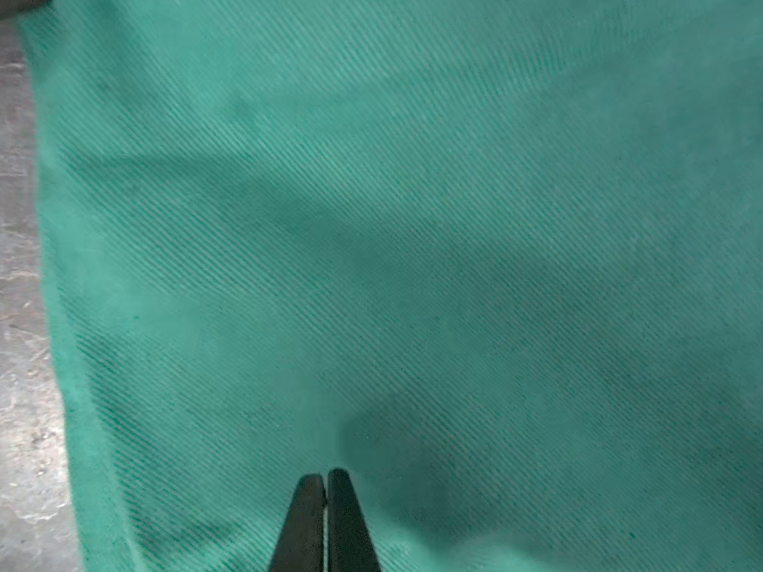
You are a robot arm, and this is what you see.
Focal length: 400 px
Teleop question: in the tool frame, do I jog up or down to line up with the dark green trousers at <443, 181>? up
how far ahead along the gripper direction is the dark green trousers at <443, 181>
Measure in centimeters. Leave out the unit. 5
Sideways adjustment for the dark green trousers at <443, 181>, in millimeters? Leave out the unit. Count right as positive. +31
